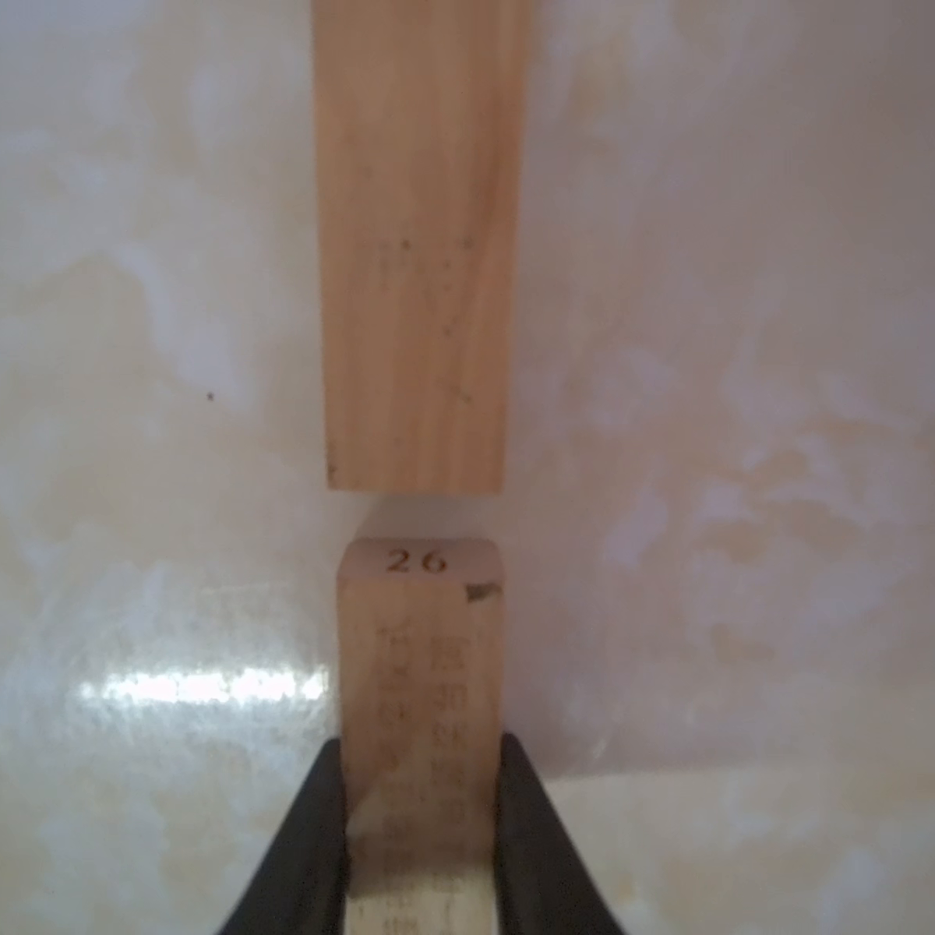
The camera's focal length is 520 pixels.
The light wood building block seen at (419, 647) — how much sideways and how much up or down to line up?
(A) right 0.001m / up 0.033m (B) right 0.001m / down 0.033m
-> (A)
